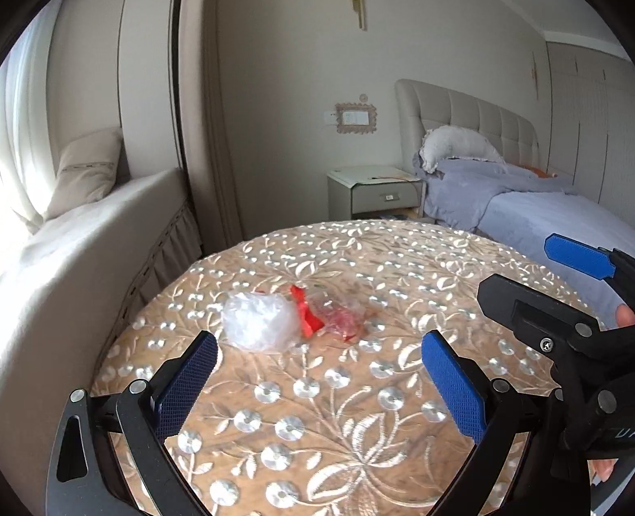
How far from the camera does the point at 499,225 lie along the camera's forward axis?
0.886 metres

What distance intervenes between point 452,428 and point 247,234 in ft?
4.971

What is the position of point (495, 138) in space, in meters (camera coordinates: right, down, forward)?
(1.496, -1.025, 1.553)

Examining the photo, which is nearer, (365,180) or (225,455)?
(225,455)

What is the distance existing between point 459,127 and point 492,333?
1641 mm

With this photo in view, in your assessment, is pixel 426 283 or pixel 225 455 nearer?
pixel 225 455

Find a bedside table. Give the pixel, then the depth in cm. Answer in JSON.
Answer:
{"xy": [374, 193], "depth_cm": 126.0}

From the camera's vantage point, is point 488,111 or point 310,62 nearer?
point 310,62

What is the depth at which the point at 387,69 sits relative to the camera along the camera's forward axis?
4.057 feet

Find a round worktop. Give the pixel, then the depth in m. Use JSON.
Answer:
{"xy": [357, 401], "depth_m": 0.201}

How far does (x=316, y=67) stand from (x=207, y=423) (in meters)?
1.599

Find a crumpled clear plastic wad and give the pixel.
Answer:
(259, 321)

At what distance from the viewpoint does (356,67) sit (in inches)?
47.27

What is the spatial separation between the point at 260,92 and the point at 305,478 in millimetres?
1521

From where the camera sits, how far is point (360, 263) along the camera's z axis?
400 millimetres

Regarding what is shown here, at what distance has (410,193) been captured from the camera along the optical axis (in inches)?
52.01

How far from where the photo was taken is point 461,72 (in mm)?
1310

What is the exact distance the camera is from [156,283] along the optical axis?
1.605 ft

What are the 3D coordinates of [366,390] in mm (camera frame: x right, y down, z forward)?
(46, 124, 209)

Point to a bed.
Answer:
[540, 213]

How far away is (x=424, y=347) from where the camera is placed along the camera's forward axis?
102mm
